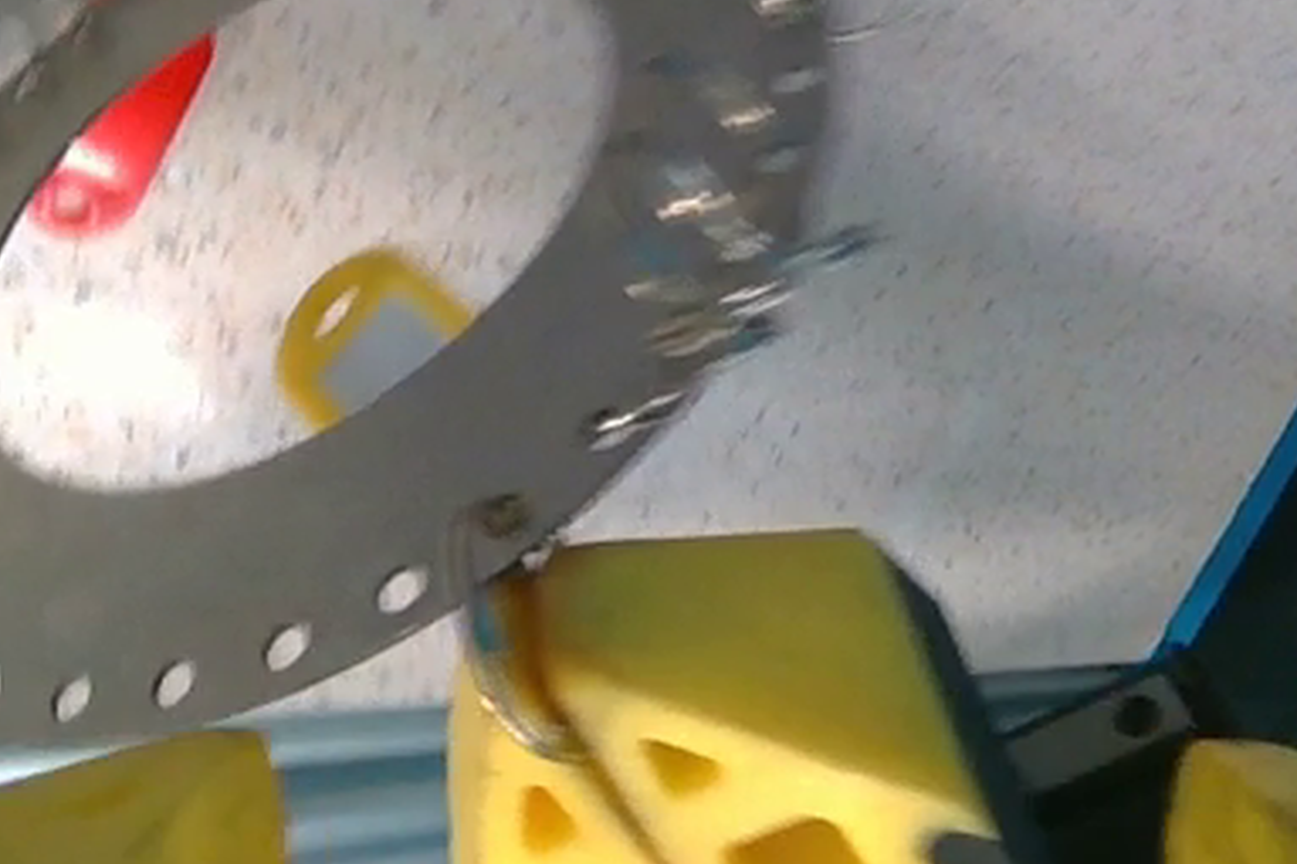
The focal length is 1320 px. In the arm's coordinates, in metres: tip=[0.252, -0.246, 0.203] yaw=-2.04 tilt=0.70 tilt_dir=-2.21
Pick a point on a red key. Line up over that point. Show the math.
Red key: pixel (123, 147)
Going straight down, the gripper lands at: (569, 649)
Gap right in the picture ≈ 0.015 m (as if seen from straight overhead; perspective puts the point's pixel left of the landing spot)
Gap up in the picture ≈ -0.023 m (as if seen from straight overhead; perspective puts the point's pixel above the landing spot)
Picture right, in the arm's axes = (cos(yaw), sin(yaw)) = (cos(-2.04), sin(-2.04)) = (-0.452, -0.892)
Picture up, in the arm's axes = (-sin(yaw), cos(yaw)) = (0.892, -0.452)
Move = gap right · picture right + gap up · picture up = 0.015 · (-0.452, -0.892) + (-0.023) · (0.892, -0.452) = (-0.027, -0.003) m
New position = tip + move = (0.252, -0.246) + (-0.027, -0.003) = (0.225, -0.249) m
Distance to move = √((-0.027)² + (-0.003)²) = 0.027 m
Lined up to begin with (within 0.02 m)? 0.027 ≥ 0.02, so no
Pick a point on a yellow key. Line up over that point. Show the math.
Yellow key: pixel (374, 333)
Going straight down, the gripper lands at: (569, 649)
Gap right in the picture ≈ 0.056 m (as if seen from straight overhead; perspective puts the point's pixel left of the landing spot)
Gap up in the picture ≈ -0.082 m (as if seen from straight overhead; perspective puts the point's pixel above the landing spot)
Picture right, in the arm's axes = (cos(yaw), sin(yaw)) = (cos(-2.04), sin(-2.04)) = (-0.452, -0.892)
Picture up, in the arm's axes = (-sin(yaw), cos(yaw)) = (0.892, -0.452)
Move = gap right · picture right + gap up · picture up = 0.056 · (-0.452, -0.892) + (-0.082) · (0.892, -0.452) = (-0.098, -0.013) m
New position = tip + move = (0.252, -0.246) + (-0.098, -0.013) = (0.154, -0.259) m
Distance to move = √((-0.098)² + (-0.013)²) = 0.099 m
Lined up to begin with (within 0.02 m)? 0.099 ≥ 0.02, so no
